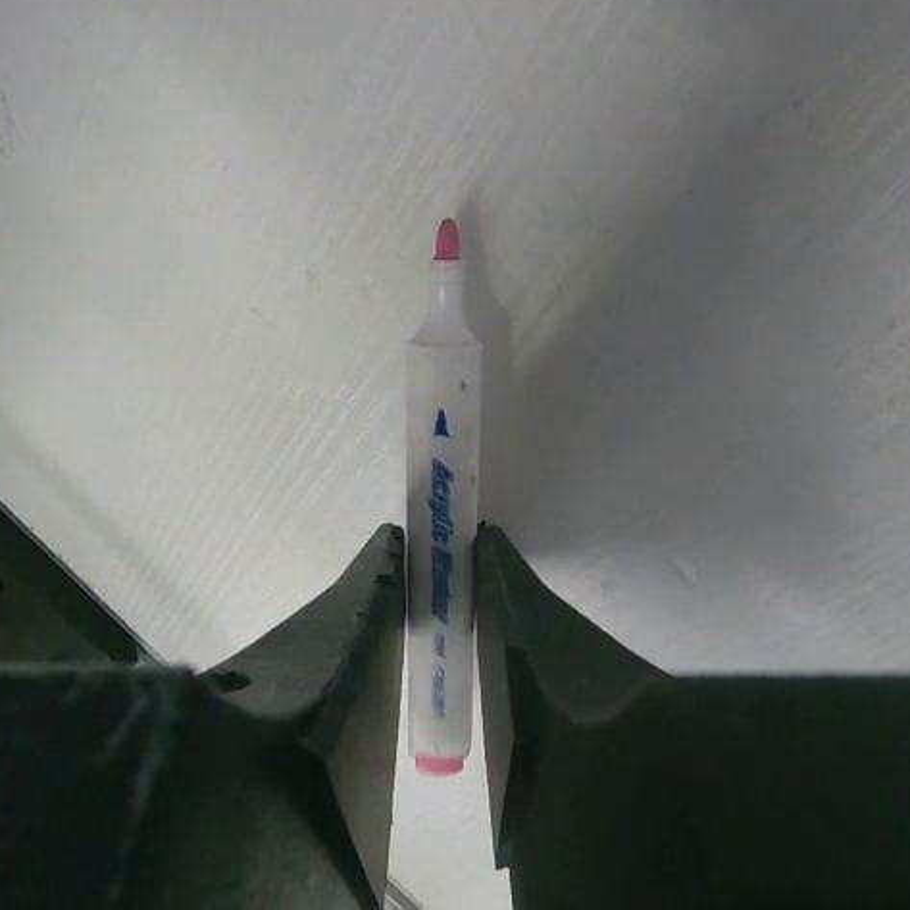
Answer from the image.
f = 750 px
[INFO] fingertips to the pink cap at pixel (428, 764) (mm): 47
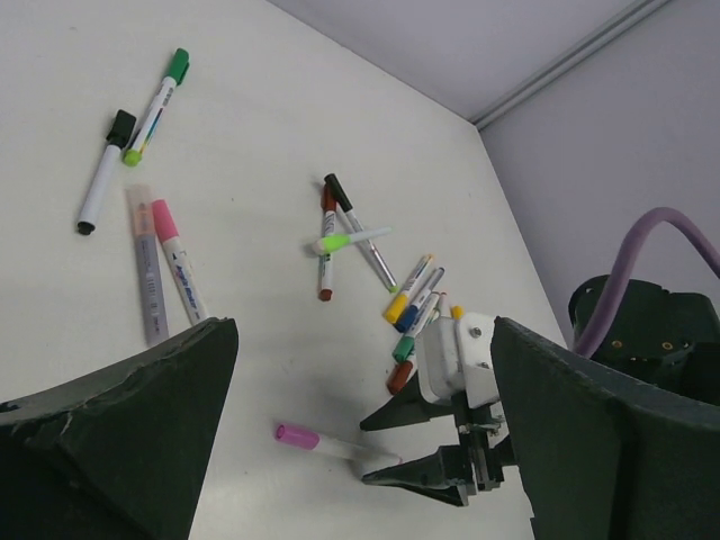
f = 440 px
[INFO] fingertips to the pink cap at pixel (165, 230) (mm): 213
